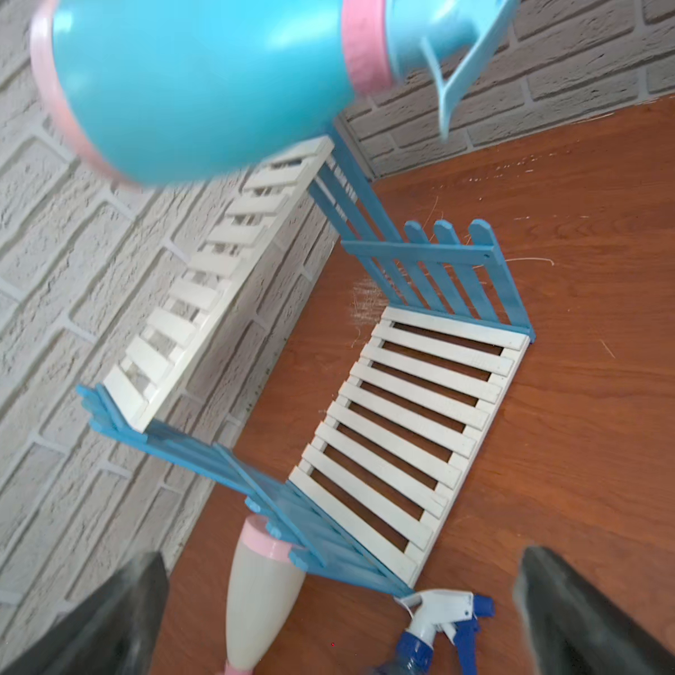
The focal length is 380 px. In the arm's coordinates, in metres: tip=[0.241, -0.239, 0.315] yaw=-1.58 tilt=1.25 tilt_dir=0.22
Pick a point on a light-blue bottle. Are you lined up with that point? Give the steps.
Light-blue bottle: at (183, 88)
Spot straight below the gripper: (575, 649)
Gap right in the picture ≈ -0.035 m
Gap up in the picture ≈ 0.176 m
Picture right, in the arm's axes = (cos(yaw), sin(yaw)) = (cos(-1.58), sin(-1.58)) = (-0.009, -1.000)
Picture up, in the arm's axes = (-sin(yaw), cos(yaw)) = (1.000, -0.009)
Move = gap right × picture right + gap up × picture up = -0.035 × (-0.009, -1.000) + 0.176 × (1.000, -0.009) = (0.176, 0.033) m
New position = tip + move = (0.241, -0.239) + (0.176, 0.033) = (0.417, -0.206) m
Distance to move = √(0.176² + 0.033²) = 0.179 m
Lined up (within 0.02 m)? 0.179 ≥ 0.02, so no
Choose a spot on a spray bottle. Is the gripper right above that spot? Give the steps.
Spray bottle: at (450, 612)
Spot straight below the gripper: (575, 649)
Gap right in the picture ≈ -0.088 m
Gap up in the picture ≈ 0.028 m
Picture right, in the arm's axes = (cos(yaw), sin(yaw)) = (cos(-1.58), sin(-1.58)) = (-0.009, -1.000)
Picture up, in the arm's axes = (-sin(yaw), cos(yaw)) = (1.000, -0.009)
Move = gap right × picture right + gap up × picture up = -0.088 × (-0.009, -1.000) + 0.028 × (1.000, -0.009) = (0.029, 0.088) m
New position = tip + move = (0.241, -0.239) + (0.029, 0.088) = (0.270, -0.151) m
Distance to move = √(0.029² + 0.088²) = 0.093 m
Lined up (within 0.02 m)? 0.093 ≥ 0.02, so no
